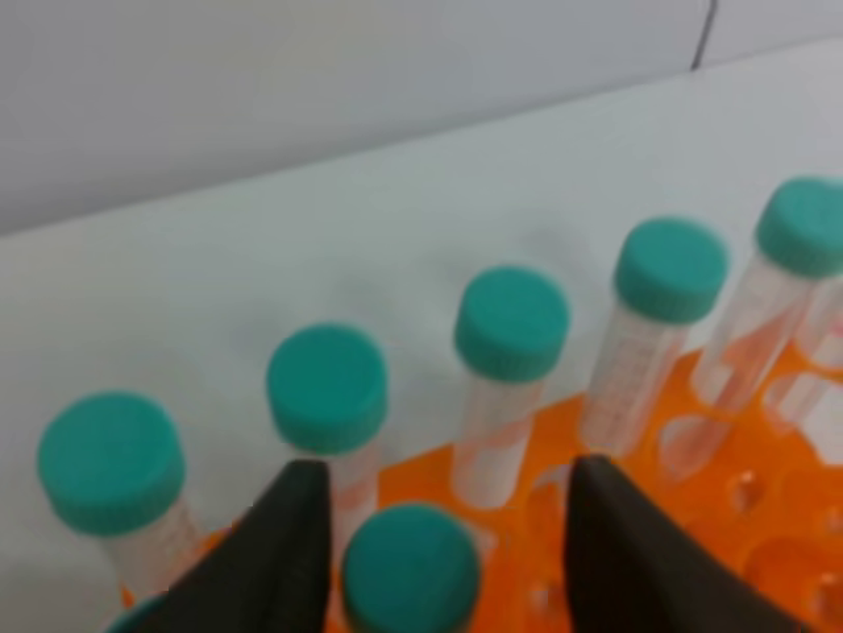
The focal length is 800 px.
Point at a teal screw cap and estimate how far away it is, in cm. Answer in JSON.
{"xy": [326, 376], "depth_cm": 17.2}
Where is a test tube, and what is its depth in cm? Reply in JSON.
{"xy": [672, 263], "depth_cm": 19.3}
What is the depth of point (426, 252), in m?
0.38
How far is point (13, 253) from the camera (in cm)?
35.9
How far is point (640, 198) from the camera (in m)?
0.41
